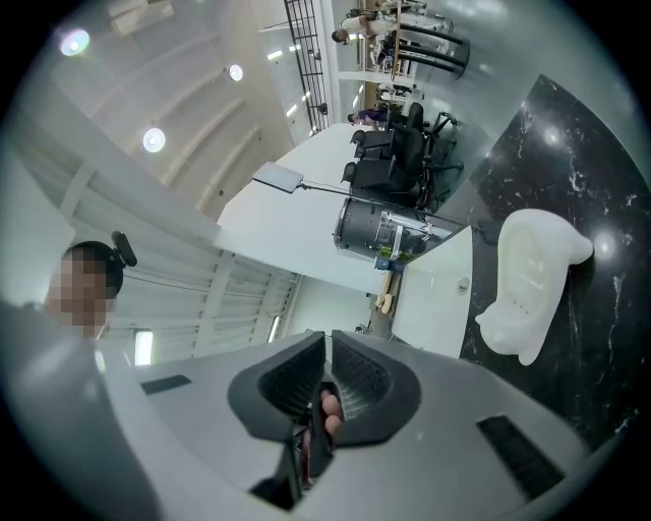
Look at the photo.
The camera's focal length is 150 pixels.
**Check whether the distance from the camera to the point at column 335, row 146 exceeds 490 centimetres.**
no

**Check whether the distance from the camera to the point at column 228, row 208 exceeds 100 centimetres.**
yes

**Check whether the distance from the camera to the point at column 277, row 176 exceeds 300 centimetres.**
no

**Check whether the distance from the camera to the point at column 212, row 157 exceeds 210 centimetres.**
yes

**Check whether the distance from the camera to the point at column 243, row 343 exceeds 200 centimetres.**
yes

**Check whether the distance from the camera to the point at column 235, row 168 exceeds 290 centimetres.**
yes

